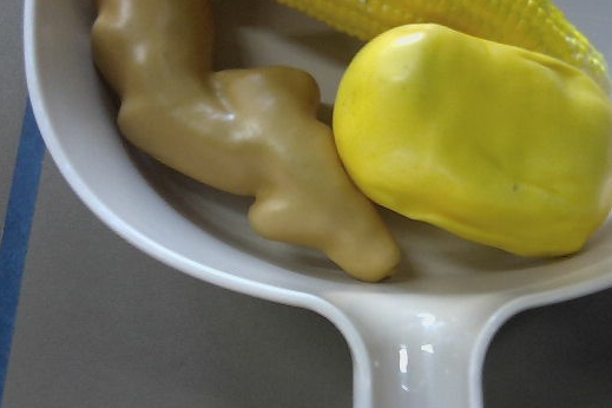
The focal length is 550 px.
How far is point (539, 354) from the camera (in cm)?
20.3
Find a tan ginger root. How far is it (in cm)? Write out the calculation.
Location: (243, 131)
Opposite edges: (192, 177), (292, 68)
Span in pixels = sqrt((292 - 192)^2 + (177 - 68)^2) = 148 px
Actual span: about 4.6 cm
Distance = focal length * actual span / span in pixels = 550 * 4.6 / 148 = 17.1 cm
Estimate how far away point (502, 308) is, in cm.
13.1
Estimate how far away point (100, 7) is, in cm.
16.7
